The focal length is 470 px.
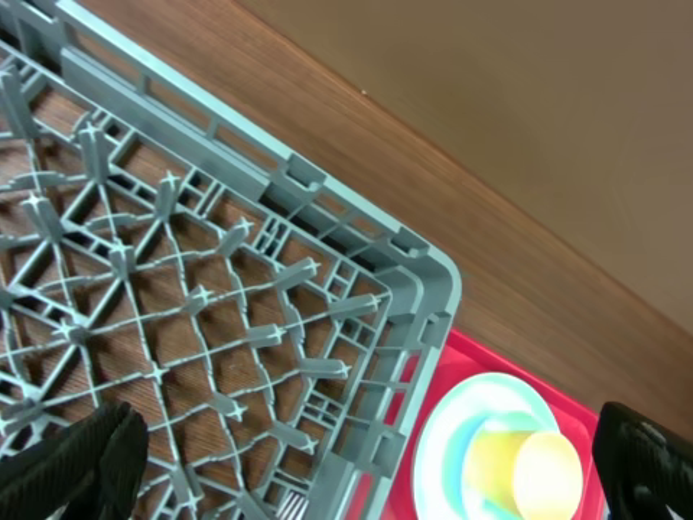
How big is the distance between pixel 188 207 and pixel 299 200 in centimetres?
9.1

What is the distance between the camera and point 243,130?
31.9 centimetres

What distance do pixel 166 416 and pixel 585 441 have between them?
1.440ft

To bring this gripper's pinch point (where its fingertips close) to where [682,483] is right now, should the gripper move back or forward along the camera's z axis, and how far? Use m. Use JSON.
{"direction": "back", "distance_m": 0.029}

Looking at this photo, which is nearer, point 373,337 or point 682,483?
point 682,483

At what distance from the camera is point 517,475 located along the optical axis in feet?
1.172

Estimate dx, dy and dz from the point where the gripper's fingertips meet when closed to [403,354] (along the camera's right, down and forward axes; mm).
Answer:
(42, 41, 275)

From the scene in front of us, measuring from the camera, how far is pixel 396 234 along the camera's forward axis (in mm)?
354

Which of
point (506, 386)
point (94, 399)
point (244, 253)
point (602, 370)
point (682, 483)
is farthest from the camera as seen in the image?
point (602, 370)

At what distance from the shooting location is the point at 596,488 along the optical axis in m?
0.497

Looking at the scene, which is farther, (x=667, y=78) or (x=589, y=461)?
(x=589, y=461)

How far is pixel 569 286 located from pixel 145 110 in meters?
0.489

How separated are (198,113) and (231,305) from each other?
0.489 feet

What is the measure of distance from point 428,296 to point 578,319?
0.896ft

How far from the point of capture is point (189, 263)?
376 millimetres

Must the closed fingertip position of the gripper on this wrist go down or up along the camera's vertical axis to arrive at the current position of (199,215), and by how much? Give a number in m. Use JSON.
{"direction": "up", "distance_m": 0.069}

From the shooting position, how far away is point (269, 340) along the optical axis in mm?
371

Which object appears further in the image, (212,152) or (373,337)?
(373,337)

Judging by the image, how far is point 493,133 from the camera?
465mm

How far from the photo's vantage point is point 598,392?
540mm

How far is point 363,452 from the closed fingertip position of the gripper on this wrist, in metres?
0.266

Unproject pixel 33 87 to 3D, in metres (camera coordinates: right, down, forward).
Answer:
(-0.229, -0.126, 0.352)

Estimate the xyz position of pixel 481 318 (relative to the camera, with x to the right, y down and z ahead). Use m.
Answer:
(0.145, 0.063, 0.494)

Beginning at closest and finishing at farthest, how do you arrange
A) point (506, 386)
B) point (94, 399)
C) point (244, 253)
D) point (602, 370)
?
point (94, 399) < point (244, 253) < point (506, 386) < point (602, 370)

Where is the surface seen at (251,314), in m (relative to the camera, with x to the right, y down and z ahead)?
(-0.077, 0.044, 0.388)

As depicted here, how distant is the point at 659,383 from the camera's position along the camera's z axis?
0.587 m

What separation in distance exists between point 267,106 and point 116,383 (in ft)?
0.889
